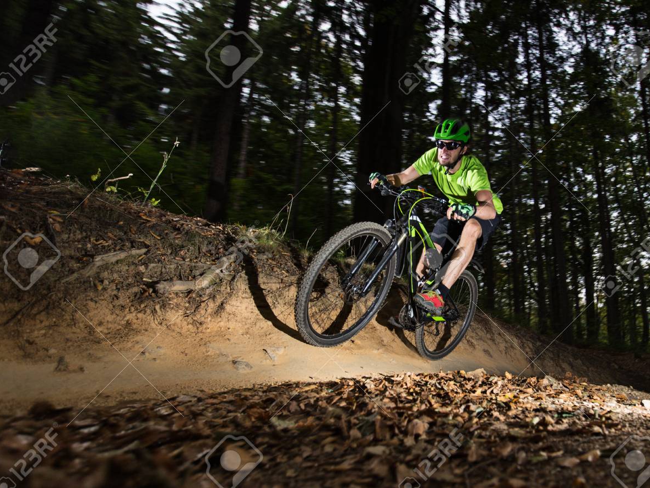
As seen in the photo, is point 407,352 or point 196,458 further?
point 407,352

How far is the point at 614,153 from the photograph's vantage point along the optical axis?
40.1 feet

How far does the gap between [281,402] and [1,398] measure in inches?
72.9

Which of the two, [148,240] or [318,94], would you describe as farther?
[318,94]

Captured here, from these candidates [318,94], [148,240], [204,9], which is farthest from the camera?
[318,94]

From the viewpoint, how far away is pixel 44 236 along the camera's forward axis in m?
3.89

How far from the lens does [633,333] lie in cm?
2777

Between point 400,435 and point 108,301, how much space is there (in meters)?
3.26

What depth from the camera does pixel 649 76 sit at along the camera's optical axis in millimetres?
13084

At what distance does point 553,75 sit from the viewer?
12099 mm

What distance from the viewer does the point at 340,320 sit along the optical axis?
4884 mm

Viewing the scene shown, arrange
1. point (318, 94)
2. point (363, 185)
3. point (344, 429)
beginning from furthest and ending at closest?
point (318, 94), point (363, 185), point (344, 429)

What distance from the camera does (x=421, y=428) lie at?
7.34ft

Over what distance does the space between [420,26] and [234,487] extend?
33.0ft

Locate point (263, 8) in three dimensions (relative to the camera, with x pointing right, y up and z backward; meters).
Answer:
(-2.29, 8.80, -14.07)

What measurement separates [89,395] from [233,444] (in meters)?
1.43

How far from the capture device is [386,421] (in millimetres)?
2348

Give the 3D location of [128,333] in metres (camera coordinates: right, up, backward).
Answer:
(-1.96, -0.89, -3.77)

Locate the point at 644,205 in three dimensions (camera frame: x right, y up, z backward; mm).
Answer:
(16453, 1955, -19032)

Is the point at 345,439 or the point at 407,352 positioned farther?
the point at 407,352

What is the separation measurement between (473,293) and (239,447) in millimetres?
4546

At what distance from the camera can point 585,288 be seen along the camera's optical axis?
21.3 metres

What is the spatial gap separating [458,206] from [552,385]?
91.5 inches
